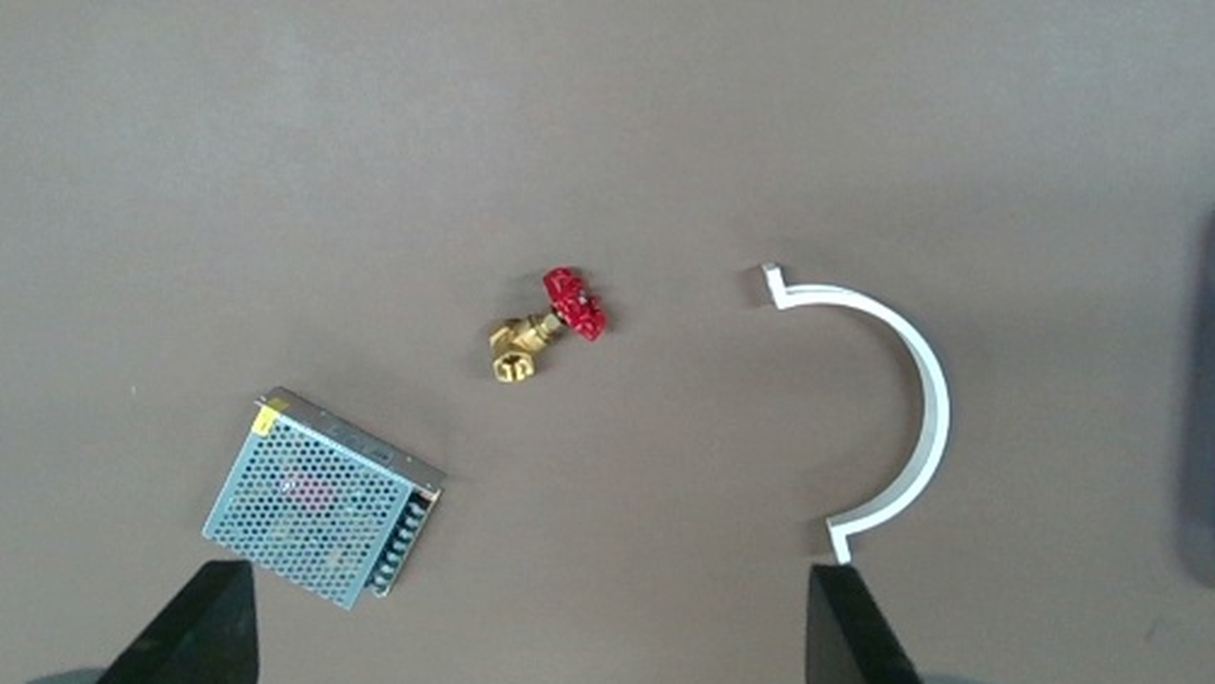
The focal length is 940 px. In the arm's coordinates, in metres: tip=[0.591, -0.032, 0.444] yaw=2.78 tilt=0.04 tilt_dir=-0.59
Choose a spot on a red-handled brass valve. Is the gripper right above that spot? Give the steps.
Red-handled brass valve: pixel (520, 337)
Where the gripper would land: (601, 307)
Offset right in the image ~ -0.051 m
Offset up in the image ~ -0.017 m
Image right, in the arm's axes = (cos(yaw), sin(yaw)) = (cos(2.78), sin(2.78)) = (-0.935, 0.354)
Image up, in the arm's axes = (-sin(yaw), cos(yaw)) = (-0.354, -0.935)
Move = offset right * image right + offset up * image up = -0.051 * (-0.935, 0.354) + (-0.017) * (-0.354, -0.935) = (0.054, -0.002) m
Goal = tip + move = (0.591, -0.032) + (0.054, -0.002) = (0.645, -0.034) m
Distance to move = sqrt(0.054**2 + (-0.002)**2) = 0.054 m
Lined up (within 0.02 m)? 0.054 >= 0.02, so no
